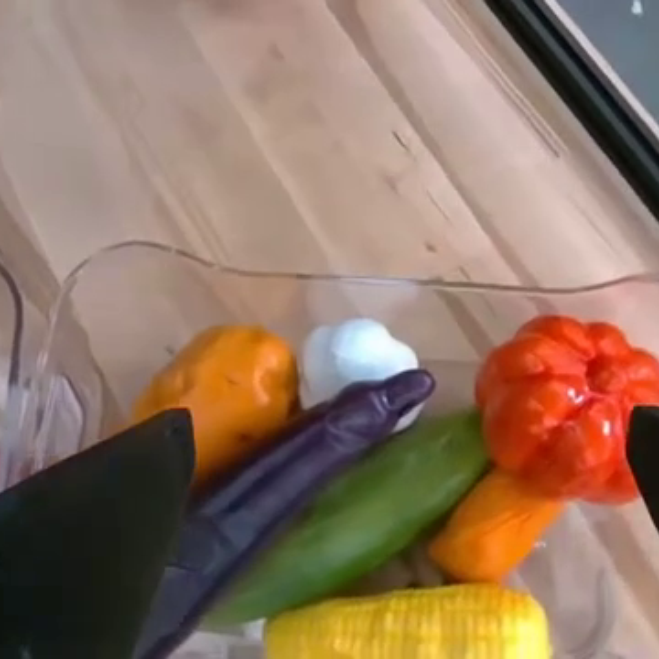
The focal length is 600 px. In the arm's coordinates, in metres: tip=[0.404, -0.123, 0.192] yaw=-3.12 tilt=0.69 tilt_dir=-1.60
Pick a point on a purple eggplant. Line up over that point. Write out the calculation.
Purple eggplant: at (235, 520)
Going straight down, the gripper lands at: (374, 495)
Gap right in the image ≈ -0.053 m
Gap up in the image ≈ -0.012 m
Image right, in the arm's axes = (cos(yaw), sin(yaw)) = (cos(-3.12), sin(-3.12)) = (-1.000, -0.022)
Image up, in the arm's axes = (-sin(yaw), cos(yaw)) = (0.022, -1.000)
Move = gap right * image right + gap up * image up = -0.053 * (-1.000, -0.022) + (-0.012) * (0.022, -1.000) = (0.053, 0.013) m
Goal = tip + move = (0.404, -0.123) + (0.053, 0.013) = (0.457, -0.110) m
Length of the move = sqrt(0.053^2 + 0.013^2) = 0.055 m
Lined up to begin with (within 0.02 m)? 0.055 >= 0.02, so no
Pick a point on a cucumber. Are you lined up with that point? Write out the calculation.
Cucumber: at (381, 504)
Going straight down, the gripper lands at: (374, 495)
Gap right in the image ≈ 0.003 m
Gap up in the image ≈ -0.003 m
Image right, in the arm's axes = (cos(yaw), sin(yaw)) = (cos(-3.12), sin(-3.12)) = (-1.000, -0.022)
Image up, in the arm's axes = (-sin(yaw), cos(yaw)) = (0.022, -1.000)
Move = gap right * image right + gap up * image up = 0.003 * (-1.000, -0.022) + (-0.003) * (0.022, -1.000) = (-0.003, 0.003) m
Goal = tip + move = (0.404, -0.123) + (-0.003, 0.003) = (0.401, -0.120) m
Length of the move = sqrt((-0.003)^2 + 0.003^2) = 0.004 m
Lined up (within 0.02 m)? 0.004 < 0.02, so yes
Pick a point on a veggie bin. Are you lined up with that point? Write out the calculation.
Veggie bin: at (149, 293)
Going straight down, the gripper lands at: (374, 495)
Gap right in the image ≈ -0.120 m
Gap up in the image ≈ 0.109 m
Image right, in the arm's axes = (cos(yaw), sin(yaw)) = (cos(-3.12), sin(-3.12)) = (-1.000, -0.022)
Image up, in the arm's axes = (-sin(yaw), cos(yaw)) = (0.022, -1.000)
Move = gap right * image right + gap up * image up = -0.120 * (-1.000, -0.022) + 0.109 * (0.022, -1.000) = (0.122, -0.106) m
Goal = tip + move = (0.404, -0.123) + (0.122, -0.106) = (0.526, -0.229) m
Length of the move = sqrt(0.122^2 + (-0.106)^2) = 0.162 m
Lined up (within 0.02 m)? 0.162 >= 0.02, so no
